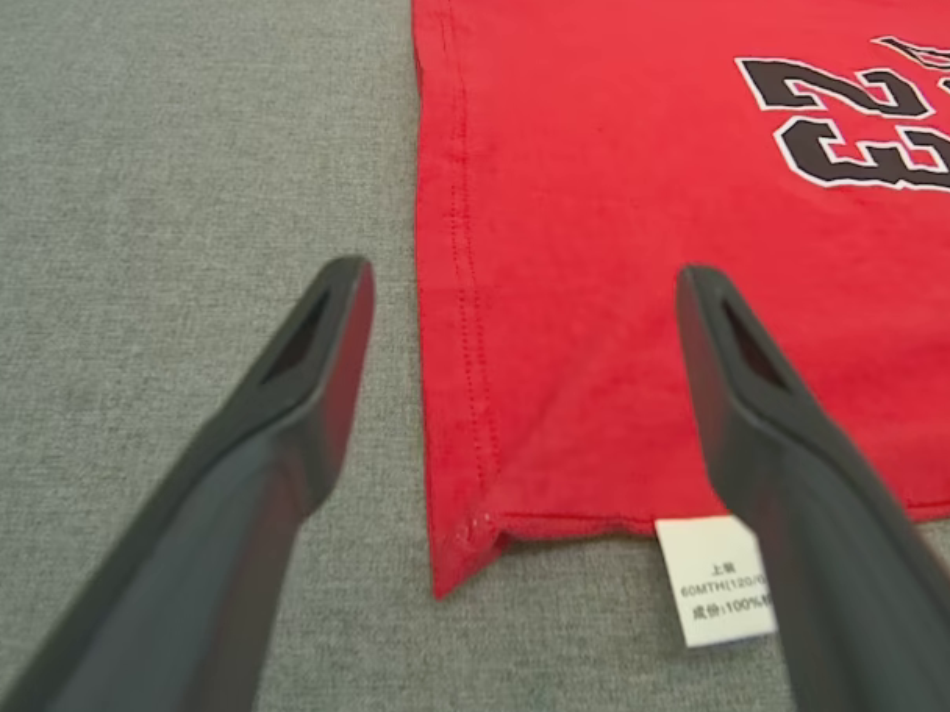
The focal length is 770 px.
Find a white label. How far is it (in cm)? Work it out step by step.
Location: (714, 580)
Opposite edges: (701, 519), (733, 640)
Apparent size = √((733 - 701)² + (640 - 519)²) = 125 px
Physical size ≈ 2.6 cm
Distance from the camera = focal length × physical size / apparent size = 770 × 2.6 / 125 = 16.0 cm
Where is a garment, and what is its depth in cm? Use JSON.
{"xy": [832, 225], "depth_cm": 26.4}
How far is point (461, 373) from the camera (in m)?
0.208
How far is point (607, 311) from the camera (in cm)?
22.5
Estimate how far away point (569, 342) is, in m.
0.219
